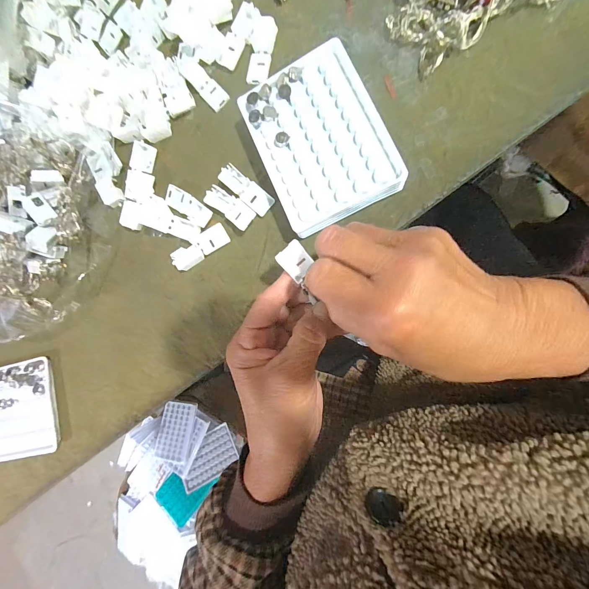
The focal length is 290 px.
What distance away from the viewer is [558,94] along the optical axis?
0.740 ft

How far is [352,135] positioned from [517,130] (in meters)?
0.129

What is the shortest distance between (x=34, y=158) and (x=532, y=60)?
47.5 cm

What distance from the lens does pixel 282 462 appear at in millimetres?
194

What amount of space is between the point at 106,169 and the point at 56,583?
1709 mm

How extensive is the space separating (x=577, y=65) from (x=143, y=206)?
1.242 feet

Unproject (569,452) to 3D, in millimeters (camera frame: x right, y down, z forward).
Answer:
(125, 72, 132)

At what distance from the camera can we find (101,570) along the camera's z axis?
3.925 feet

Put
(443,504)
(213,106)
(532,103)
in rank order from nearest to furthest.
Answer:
(443,504)
(532,103)
(213,106)

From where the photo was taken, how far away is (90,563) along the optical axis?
1197 millimetres

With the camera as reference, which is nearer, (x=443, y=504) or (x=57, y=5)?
(x=443, y=504)

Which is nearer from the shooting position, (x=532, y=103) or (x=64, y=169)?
(x=532, y=103)

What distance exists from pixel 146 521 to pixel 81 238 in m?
0.700

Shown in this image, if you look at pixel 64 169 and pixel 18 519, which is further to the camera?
pixel 18 519

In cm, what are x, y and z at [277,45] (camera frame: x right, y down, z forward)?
(-1.6, -23.6, 27.6)

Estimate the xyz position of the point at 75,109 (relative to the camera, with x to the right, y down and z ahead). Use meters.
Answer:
(-0.212, -0.179, 0.282)

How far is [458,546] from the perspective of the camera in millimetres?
141

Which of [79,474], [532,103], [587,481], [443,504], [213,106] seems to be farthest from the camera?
[79,474]

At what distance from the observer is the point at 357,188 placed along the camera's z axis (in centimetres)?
22.9

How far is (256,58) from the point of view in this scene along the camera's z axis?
0.276m

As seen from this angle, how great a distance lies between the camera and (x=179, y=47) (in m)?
0.291

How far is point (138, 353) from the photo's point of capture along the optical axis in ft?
0.953

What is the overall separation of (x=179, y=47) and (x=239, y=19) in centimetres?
6.6
